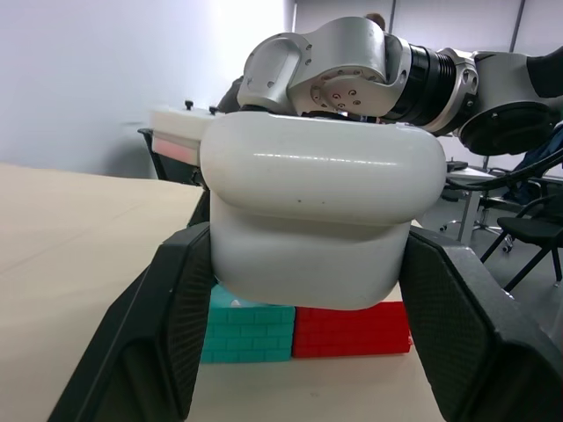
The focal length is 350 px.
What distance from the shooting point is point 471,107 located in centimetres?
27.9

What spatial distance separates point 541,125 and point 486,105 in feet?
0.15

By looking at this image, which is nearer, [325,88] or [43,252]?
[325,88]

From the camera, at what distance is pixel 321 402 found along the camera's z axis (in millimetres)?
180

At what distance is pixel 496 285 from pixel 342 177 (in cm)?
3.6

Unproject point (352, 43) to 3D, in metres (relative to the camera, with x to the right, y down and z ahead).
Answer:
(0.050, -0.118, 0.238)

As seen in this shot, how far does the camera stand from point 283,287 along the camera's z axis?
8.7 centimetres

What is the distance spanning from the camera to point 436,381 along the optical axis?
7.1 cm

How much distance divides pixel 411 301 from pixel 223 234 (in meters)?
0.05

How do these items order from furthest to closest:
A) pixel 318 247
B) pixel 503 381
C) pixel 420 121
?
pixel 420 121 → pixel 318 247 → pixel 503 381

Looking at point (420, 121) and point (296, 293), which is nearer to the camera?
point (296, 293)

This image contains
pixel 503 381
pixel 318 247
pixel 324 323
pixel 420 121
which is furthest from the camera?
pixel 420 121

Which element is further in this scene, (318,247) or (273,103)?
(273,103)

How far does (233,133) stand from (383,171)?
0.03m

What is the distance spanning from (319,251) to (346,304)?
0.02 meters

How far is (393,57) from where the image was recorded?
0.25m

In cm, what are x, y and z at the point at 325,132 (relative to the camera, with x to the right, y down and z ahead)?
(1.0, -1.8, 7.8)

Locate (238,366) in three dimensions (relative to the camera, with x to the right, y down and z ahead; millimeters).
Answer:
(-25, 91, 204)

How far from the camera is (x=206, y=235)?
0.09 metres

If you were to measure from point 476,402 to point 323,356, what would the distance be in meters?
0.17

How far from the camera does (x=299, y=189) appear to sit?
7.4cm

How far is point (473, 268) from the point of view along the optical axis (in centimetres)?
6.9

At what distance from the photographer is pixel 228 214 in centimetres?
8.4
